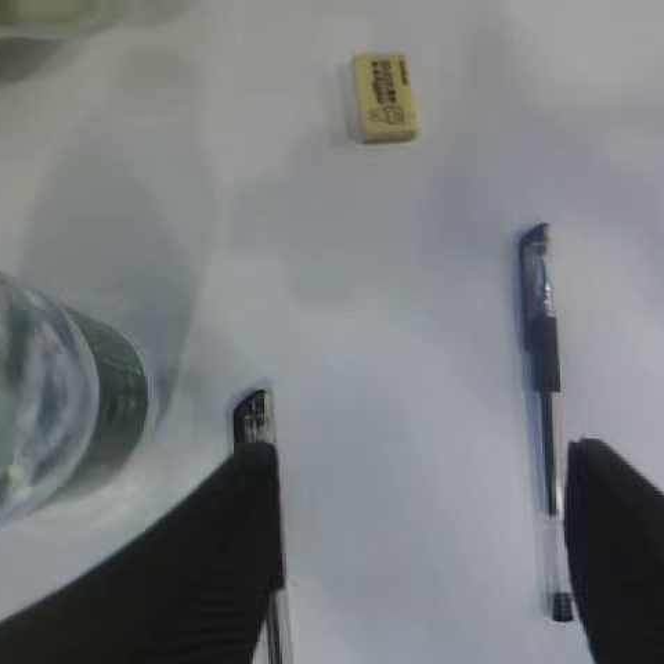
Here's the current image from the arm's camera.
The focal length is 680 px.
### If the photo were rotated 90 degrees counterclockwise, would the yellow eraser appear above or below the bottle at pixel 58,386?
Above.

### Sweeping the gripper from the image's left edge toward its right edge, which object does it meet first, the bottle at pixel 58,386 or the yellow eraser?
The bottle.

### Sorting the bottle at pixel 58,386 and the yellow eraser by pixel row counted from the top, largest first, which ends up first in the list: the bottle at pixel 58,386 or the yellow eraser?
The bottle.

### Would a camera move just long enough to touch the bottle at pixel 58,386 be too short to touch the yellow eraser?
Yes.

